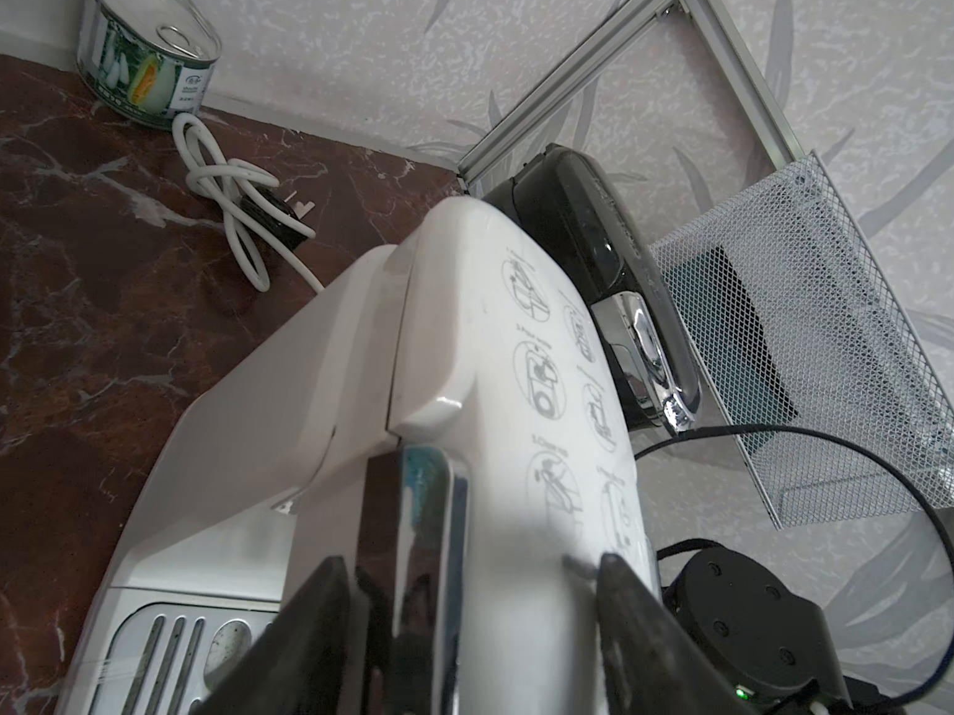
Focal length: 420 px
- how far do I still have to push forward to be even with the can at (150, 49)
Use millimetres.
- 263 millimetres.
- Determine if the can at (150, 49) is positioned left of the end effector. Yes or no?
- Yes.
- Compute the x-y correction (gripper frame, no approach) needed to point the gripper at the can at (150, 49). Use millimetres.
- Left by 211 millimetres / up by 125 millimetres.
